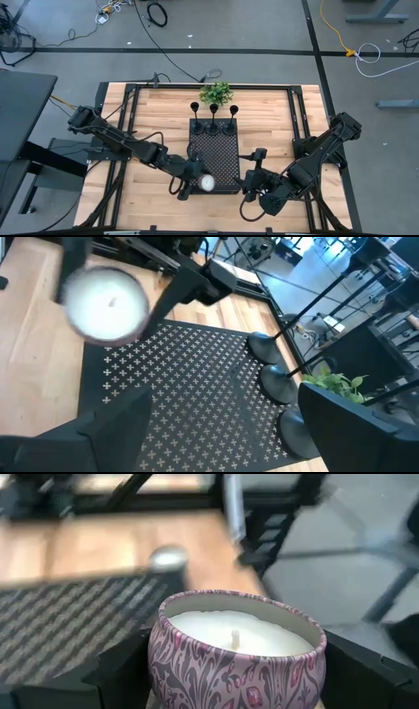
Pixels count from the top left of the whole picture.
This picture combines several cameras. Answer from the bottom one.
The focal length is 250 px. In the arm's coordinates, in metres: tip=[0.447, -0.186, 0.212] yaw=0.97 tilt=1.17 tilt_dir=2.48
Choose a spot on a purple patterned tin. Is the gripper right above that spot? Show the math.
Purple patterned tin: pixel (235, 662)
Where the gripper would land: (233, 638)
Offset right in the picture ≈ -0.007 m
Offset up in the picture ≈ -0.030 m
Picture right, in the arm's axes = (cos(yaw), sin(yaw)) = (cos(0.97), sin(0.97)) = (0.565, 0.825)
Picture up, in the arm's axes = (-sin(yaw), cos(yaw)) = (-0.825, 0.565)
Move = offset right · picture right + offset up · picture up = -0.007 · (0.565, 0.825) + (-0.030) · (-0.825, 0.565) = (0.021, -0.023) m
Target = tip + move = (0.447, -0.186) + (0.021, -0.023) = (0.468, -0.209) m
Distance to move = √(0.021² + (-0.023)²) = 0.031 m
Lined up (within 0.02 m)? 0.031 ≥ 0.02, so no
